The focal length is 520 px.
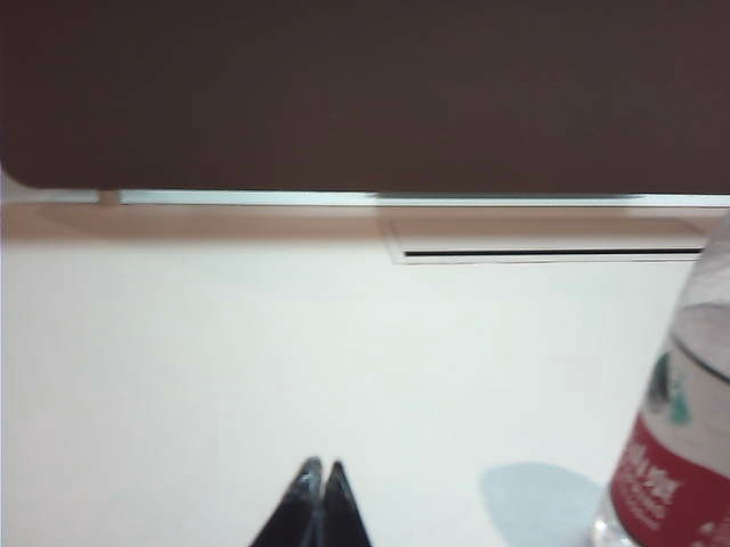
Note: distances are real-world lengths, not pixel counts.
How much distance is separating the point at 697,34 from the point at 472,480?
54.9 centimetres

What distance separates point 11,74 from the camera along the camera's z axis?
1.639 ft

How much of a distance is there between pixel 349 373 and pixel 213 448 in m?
0.102

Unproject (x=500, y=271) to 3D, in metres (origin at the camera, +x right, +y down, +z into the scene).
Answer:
(0.123, -0.003, 0.508)

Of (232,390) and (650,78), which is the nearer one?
(232,390)

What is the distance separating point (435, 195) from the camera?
653mm

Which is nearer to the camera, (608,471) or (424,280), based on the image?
(608,471)

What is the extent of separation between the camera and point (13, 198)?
595mm

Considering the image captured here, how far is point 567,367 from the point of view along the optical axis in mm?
380

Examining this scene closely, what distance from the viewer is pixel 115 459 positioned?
0.936 feet

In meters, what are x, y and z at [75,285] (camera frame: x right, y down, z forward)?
(-0.254, 0.009, 0.442)

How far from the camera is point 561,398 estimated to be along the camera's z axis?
0.350m

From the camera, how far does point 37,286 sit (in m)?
0.437

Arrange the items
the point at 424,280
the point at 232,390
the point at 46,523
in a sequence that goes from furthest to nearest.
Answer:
the point at 424,280 > the point at 232,390 > the point at 46,523

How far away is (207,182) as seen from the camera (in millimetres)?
585

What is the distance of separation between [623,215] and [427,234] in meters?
0.272

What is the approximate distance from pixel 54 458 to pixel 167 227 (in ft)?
1.025

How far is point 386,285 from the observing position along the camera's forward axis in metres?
0.470

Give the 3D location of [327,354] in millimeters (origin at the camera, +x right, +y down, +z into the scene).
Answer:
(-34, 58, 377)

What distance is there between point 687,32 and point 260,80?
457mm

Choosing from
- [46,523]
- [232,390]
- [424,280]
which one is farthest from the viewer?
[424,280]

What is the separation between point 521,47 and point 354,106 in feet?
0.608

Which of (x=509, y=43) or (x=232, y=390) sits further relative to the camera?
(x=509, y=43)
